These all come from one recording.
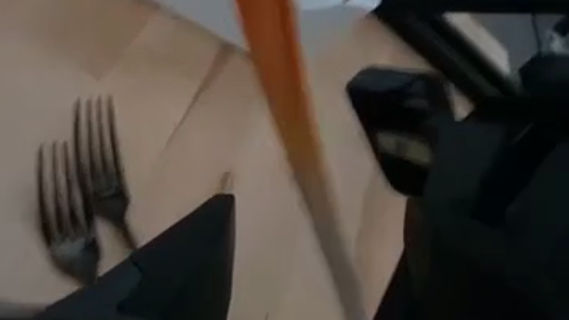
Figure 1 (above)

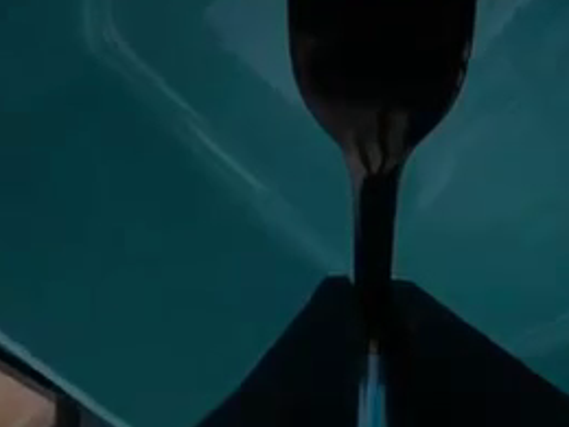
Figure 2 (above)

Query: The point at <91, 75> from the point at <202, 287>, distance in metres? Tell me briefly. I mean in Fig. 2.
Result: My estimate is 0.062 metres.
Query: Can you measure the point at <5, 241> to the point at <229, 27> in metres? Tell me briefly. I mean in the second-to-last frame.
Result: Straight line: 0.179 metres.
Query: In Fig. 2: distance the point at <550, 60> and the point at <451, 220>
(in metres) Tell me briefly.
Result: Looks like 0.053 metres.
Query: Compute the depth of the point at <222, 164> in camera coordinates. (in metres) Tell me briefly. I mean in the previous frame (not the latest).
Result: Around 0.286 metres.
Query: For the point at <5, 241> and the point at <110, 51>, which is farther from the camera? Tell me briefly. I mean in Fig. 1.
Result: the point at <110, 51>
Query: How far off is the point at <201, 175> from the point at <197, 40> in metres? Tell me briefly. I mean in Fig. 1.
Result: ~0.094 metres
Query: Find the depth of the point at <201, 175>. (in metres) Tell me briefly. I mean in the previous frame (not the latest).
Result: The depth is 0.274 metres.
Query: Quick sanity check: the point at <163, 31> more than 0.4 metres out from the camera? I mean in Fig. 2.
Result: No.
